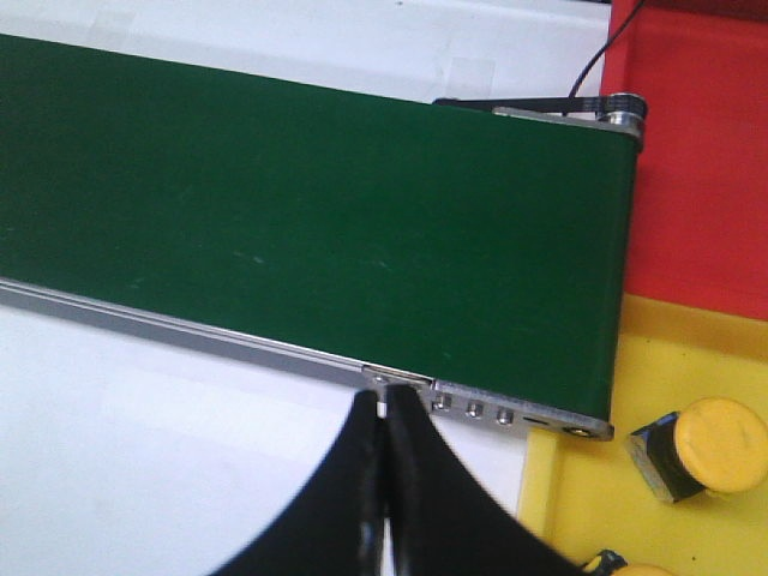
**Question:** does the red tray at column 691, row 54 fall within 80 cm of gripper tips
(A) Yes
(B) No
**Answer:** A

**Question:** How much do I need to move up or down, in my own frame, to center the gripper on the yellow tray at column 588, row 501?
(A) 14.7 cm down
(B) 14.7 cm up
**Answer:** A

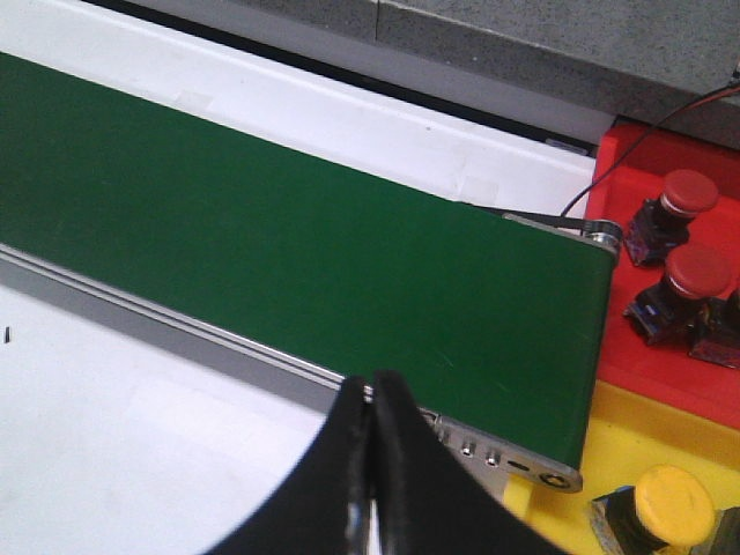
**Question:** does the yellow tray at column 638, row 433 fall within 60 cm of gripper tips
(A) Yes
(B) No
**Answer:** A

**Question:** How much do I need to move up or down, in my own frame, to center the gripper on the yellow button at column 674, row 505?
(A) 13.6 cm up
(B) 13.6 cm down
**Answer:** B

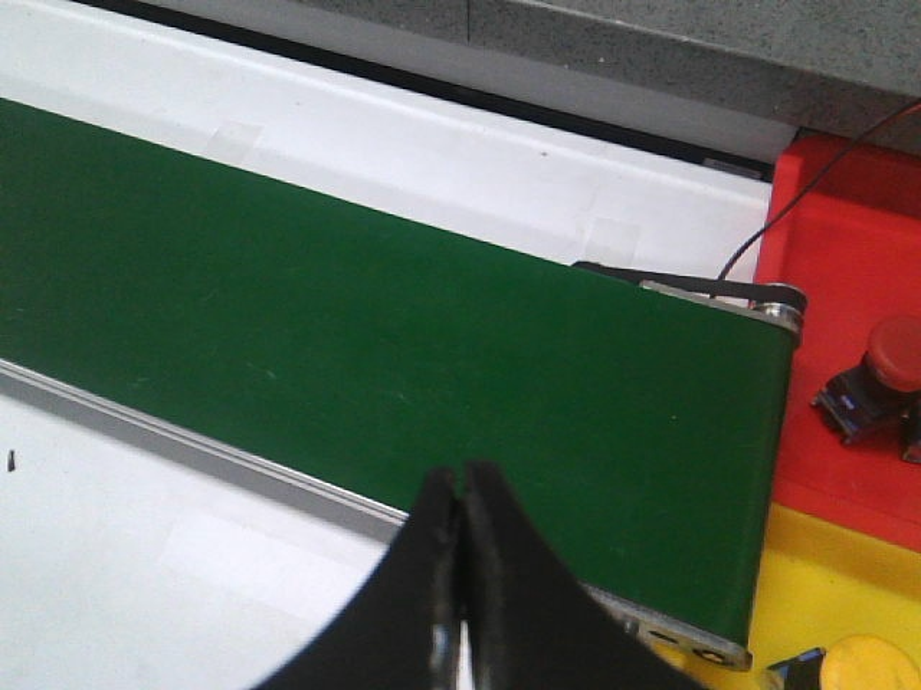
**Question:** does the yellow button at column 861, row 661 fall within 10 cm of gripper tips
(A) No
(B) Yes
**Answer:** A

